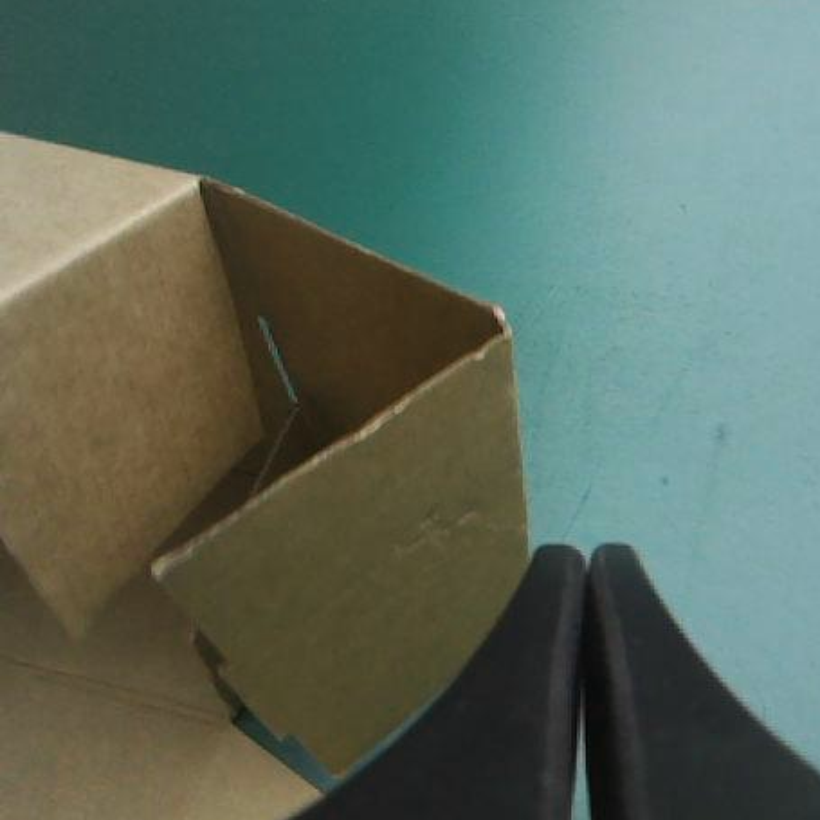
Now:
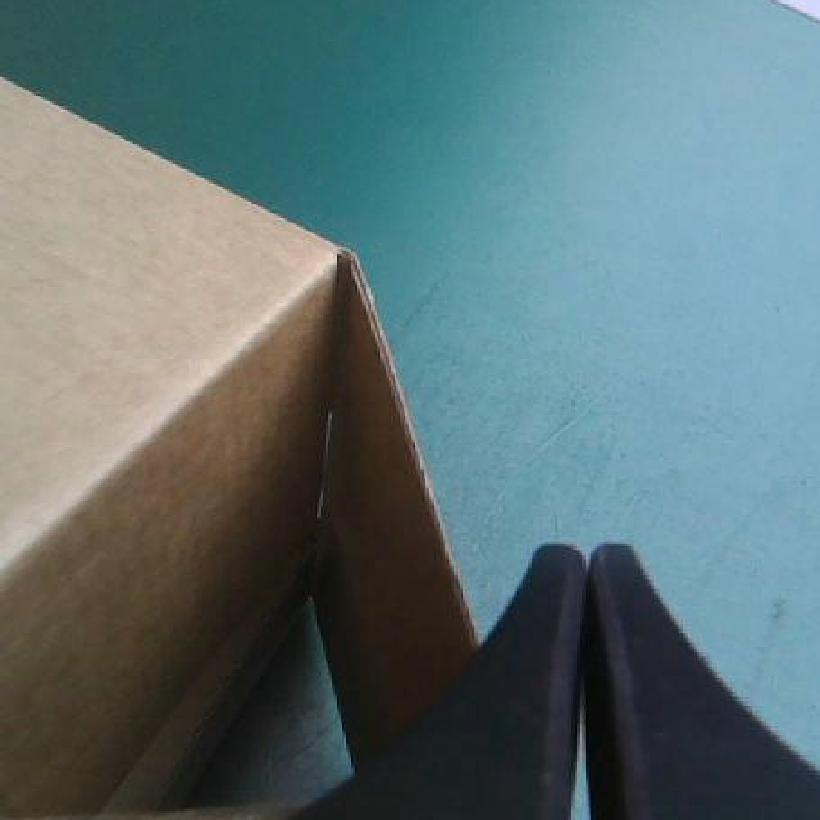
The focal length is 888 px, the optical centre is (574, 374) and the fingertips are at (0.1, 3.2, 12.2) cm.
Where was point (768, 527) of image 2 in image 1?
[702, 373]
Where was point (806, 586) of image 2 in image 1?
[742, 411]
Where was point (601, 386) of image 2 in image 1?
[542, 298]
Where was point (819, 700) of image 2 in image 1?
[766, 491]
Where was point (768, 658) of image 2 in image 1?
[717, 469]
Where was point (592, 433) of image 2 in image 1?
[541, 333]
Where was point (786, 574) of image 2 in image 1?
[723, 405]
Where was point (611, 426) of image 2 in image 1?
[557, 325]
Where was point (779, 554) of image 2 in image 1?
[715, 391]
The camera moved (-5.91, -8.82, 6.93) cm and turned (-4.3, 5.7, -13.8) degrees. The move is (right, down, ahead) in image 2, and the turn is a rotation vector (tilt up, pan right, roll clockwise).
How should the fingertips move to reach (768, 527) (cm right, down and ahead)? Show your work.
Match in image 1: (702, 373)
Lens distortion: small
Without the rotation = (702, 373) rotated by (4.3, -5.7, 13.8) degrees = (618, 327)
Parallax in y = 327 - 527 = -200 px
Pixels from centre = 327 - 374 = -47 px
Depth = (focal length · move down - pixels from centre · move ahead) / parallax = (888 · (-8.82) - (-47) · 6.93) / (-200) = (-7832.16 - (-325.71)) / (-200) = -7506.45 / (-200) = 37.5 cm
Right of the camera = (x - centre x) · depth / focal length = (768 - 574) · 37.5 / 888 = 8.2 cm
Down from the camera = (y - centre y) · depth / focal length = (527 - 374) · 37.5 / 888 = 6.5 cm
From the fingertips = (right, down, depth) - fingertips = (8.2, 6.5, 37.5) - (0.1, 3.2, 12.2) = (8.1, 3.3, 25.3) cm
Between the fingers? no
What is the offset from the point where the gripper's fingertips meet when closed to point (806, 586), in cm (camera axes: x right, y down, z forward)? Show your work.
Match in image 1: (742, 411)
Lens distortion: small
Without the rotation = (742, 411) rotated by (4.3, -5.7, 13.8) degrees = (647, 373)
Parallax in y = 373 - 586 = -213 px
Pixels from centre = 373 - 374 = -1 px
Depth = (focal length · move down - pixels from centre · move ahead) / parallax = (888 · (-8.82) - (-1) · 6.93) / (-213) = (-7832.16 - (-6.93)) / (-213) = -7825.23 / (-213) = 36.7 cm
Right of the camera = (x - centre x) · depth / focal length = (806 - 574) · 36.7 / 888 = 9.6 cm
Down from the camera = (y - centre y) · depth / focal length = (586 - 374) · 36.7 / 888 = 8.8 cm
From the fingertips = (right, down, depth) - fingertips = (9.6, 8.8, 36.7) - (0.1, 3.2, 12.2) = (9.5, 5.6, 24.5) cm
Between the fingers? no
